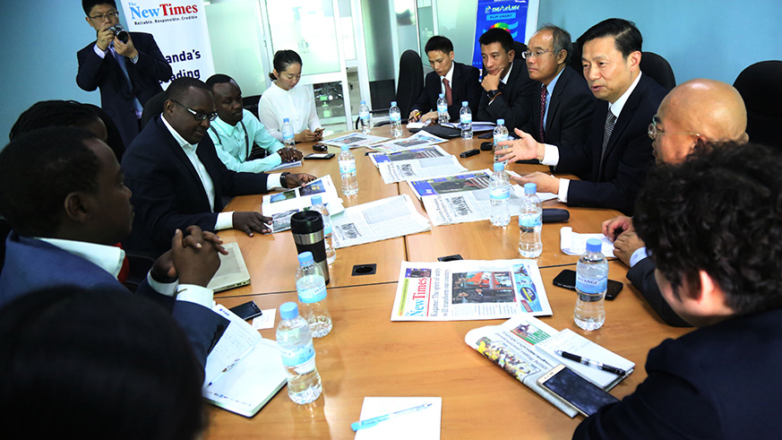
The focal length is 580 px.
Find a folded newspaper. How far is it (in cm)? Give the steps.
Position in the image: (539, 356)
Edge pixels: (468, 334), (625, 375)
Size in pixels = sqrt((625 - 468)**2 + (375 - 334)**2) = 162 px
Physical size ~ 32.9 cm
Distance = focal length * physical size / size in pixels = 580 * 32.9 / 162 = 117.8 cm
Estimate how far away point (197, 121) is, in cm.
204.7
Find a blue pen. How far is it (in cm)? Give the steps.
Position in the image: (386, 417)
Edge pixels: (350, 427), (431, 403)
Size in pixels = sqrt((431 - 350)**2 + (427 - 403)**2) = 84 px
Physical size ~ 14.8 cm
Distance = focal length * physical size / size in pixels = 580 * 14.8 / 84 = 102.2 cm
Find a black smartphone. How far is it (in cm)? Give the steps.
Position in the image: (575, 390)
Edge pixels: (544, 375), (616, 401)
Size in pixels = sqrt((616 - 544)**2 + (401 - 375)**2) = 77 px
Physical size ~ 13.9 cm
Distance = focal length * physical size / size in pixels = 580 * 13.9 / 77 = 104.7 cm
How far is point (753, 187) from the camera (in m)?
0.77
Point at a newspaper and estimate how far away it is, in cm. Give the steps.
Position in the image: (468, 290)
Edge pixels: (397, 292), (544, 289)
Size in pixels = sqrt((544 - 397)**2 + (292 - 289)**2) = 147 px
Physical size ~ 36.0 cm
Distance = focal length * physical size / size in pixels = 580 * 36.0 / 147 = 142.0 cm
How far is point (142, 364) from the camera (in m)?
0.59
